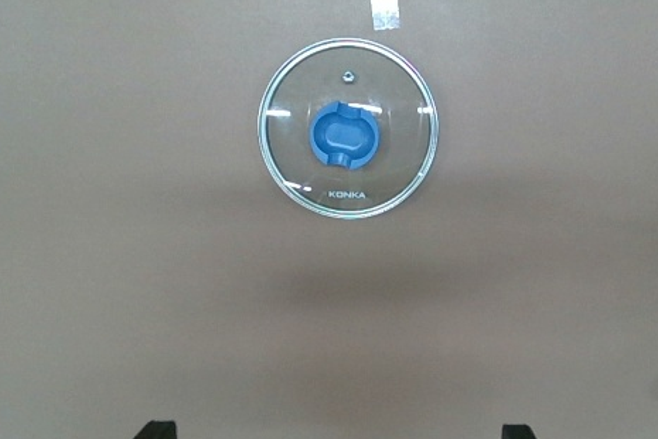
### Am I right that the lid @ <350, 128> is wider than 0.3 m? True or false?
False.

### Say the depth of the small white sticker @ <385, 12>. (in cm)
49.9 cm.

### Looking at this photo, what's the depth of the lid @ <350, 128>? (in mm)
483 mm.

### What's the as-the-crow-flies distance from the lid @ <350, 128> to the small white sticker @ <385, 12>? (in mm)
115 mm.

